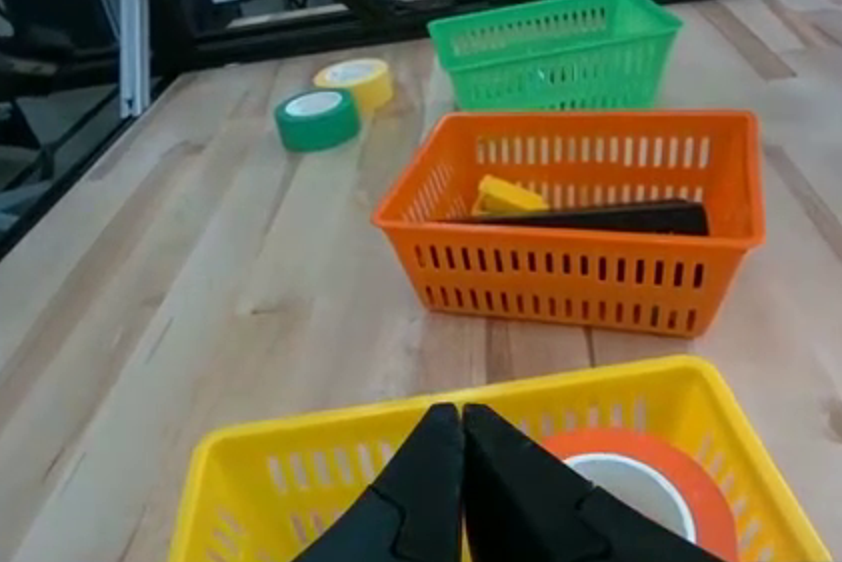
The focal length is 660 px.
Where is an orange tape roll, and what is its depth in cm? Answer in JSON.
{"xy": [639, 469], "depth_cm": 16.0}
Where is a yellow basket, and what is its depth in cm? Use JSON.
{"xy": [283, 473], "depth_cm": 19.8}
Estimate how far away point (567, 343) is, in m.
0.281
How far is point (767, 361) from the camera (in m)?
0.255
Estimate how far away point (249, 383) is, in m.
0.294
